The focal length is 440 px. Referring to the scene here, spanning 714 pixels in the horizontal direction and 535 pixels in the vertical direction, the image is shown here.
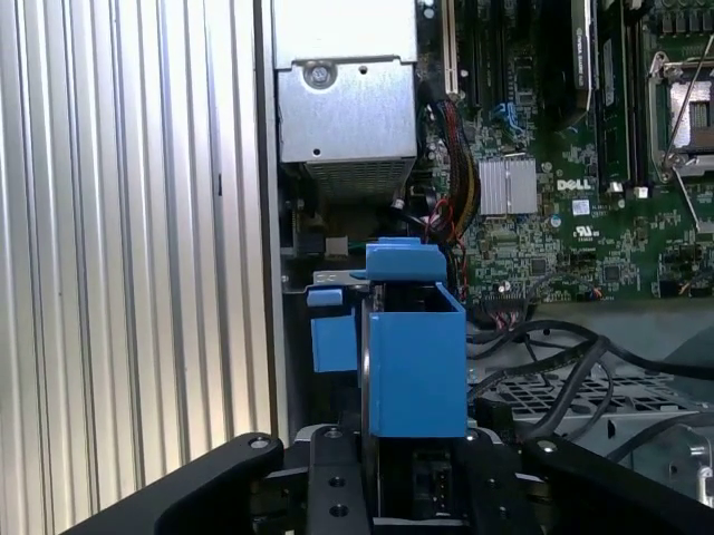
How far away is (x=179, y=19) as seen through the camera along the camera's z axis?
0.361 m

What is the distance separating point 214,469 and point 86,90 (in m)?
0.379

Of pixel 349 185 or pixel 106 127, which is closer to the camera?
pixel 349 185

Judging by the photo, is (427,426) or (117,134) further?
(117,134)

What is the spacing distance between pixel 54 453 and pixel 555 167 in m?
0.462

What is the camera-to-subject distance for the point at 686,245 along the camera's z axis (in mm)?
347

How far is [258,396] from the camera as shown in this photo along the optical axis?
0.358m

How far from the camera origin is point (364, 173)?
0.749 feet

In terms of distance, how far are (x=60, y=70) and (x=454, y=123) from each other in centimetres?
32.3

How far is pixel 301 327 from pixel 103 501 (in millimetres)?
271

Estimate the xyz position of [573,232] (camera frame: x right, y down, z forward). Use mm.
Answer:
(173, -33, 349)

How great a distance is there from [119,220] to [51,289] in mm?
79

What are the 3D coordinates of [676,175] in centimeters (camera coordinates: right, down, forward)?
(24.7, -7.5, 33.7)

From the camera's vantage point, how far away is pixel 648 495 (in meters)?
0.085

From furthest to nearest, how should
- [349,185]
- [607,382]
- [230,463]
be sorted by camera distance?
[607,382], [349,185], [230,463]

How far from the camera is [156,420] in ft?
1.168

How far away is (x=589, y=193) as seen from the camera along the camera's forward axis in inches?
13.72

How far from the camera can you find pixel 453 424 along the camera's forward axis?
0.103 metres

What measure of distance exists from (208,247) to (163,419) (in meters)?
0.144

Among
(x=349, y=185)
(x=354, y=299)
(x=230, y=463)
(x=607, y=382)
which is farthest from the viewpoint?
(x=607, y=382)

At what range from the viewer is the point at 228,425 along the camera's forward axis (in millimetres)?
356

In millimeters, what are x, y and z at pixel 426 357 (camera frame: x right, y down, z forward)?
(17, 20, 105)

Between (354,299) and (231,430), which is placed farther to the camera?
(231,430)
